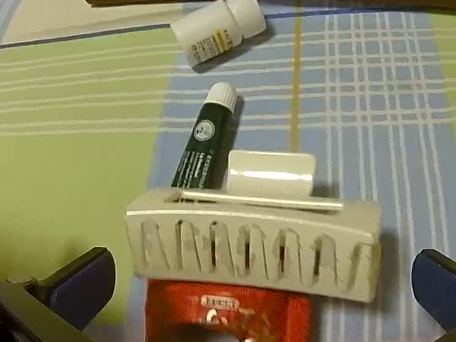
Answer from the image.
How long is the white bottle near 208,32 from one end to the other? Measure in cm. Leave out the unit. 4.6
How far does the white bottle near 208,32 lie from the point of view of this shot? Measure in cm. Leave out the unit. 23.3
How far apart are the white bottle near 208,32 and the red packet near 269,320 in real space, point to point? Measure in cm. Leave out the unit. 14.7
How far from the camera would you say the red packet near 269,320 is? Measure in cm. Leave out the unit. 15.4
